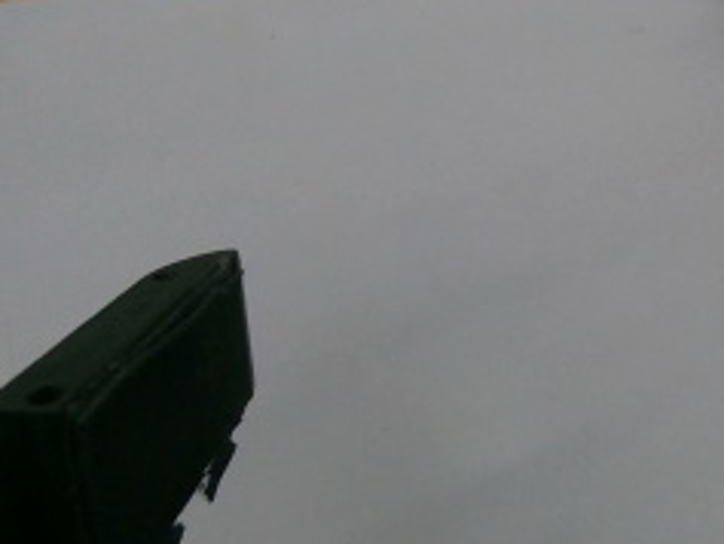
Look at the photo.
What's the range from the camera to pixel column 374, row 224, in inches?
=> 9.5in.
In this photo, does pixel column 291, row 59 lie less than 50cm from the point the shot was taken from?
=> Yep.
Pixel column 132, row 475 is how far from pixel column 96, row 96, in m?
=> 0.287m.
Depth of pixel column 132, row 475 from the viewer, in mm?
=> 72mm.
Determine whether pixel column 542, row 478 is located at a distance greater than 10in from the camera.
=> Nope.
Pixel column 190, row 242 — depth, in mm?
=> 246mm.
